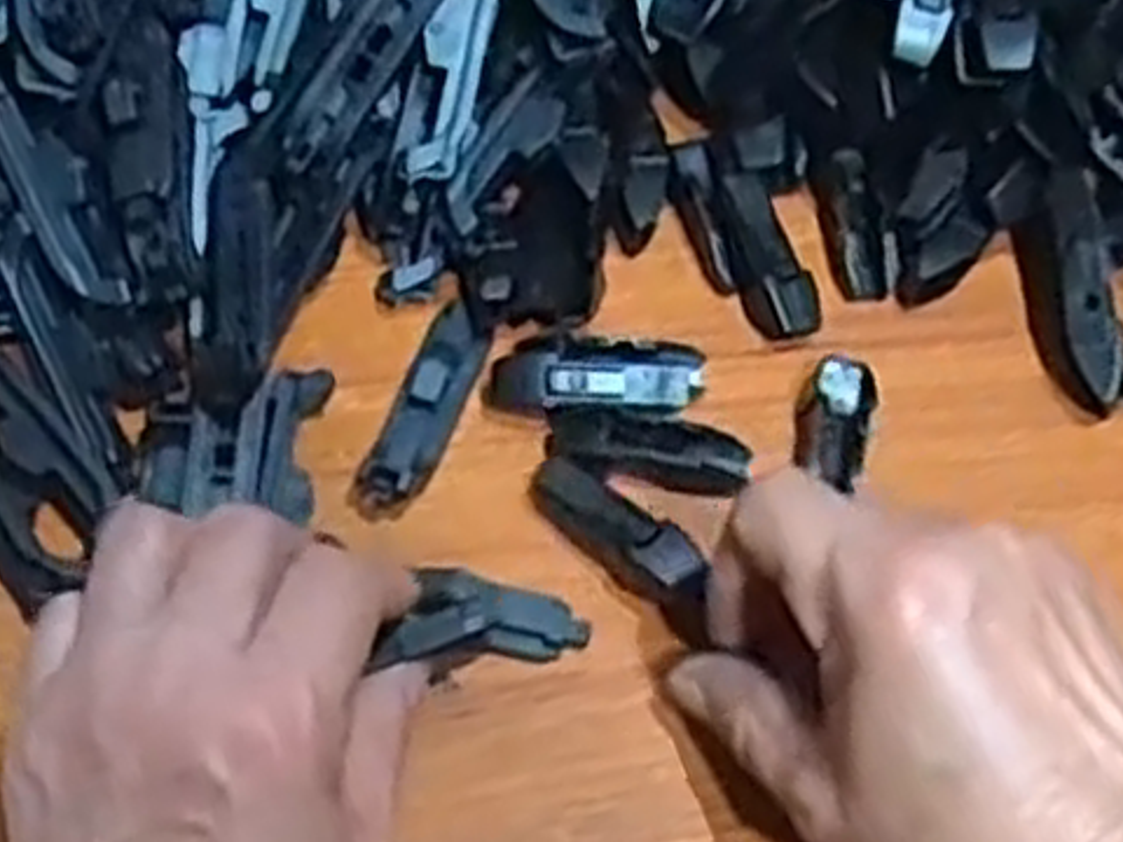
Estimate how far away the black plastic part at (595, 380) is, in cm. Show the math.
Edge pixels: (489, 374), (704, 374)
Actual size: about 6.0 cm
Size in the image = 704 - 489 = 215 px
Focal length: about 1650 px
Distance = focal length * actual size / size in the image = 1650 * 6.0 / 215 = 46.0 cm
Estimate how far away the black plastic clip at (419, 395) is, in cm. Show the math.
Edge pixels: (479, 300), (372, 515)
Actual size: about 6.6 cm
Size in the image = sqrt((479 - 372)^2 + (515 - 300)^2) = 240 px
Distance = focal length * actual size / size in the image = 1650 * 6.6 / 240 = 45.4 cm
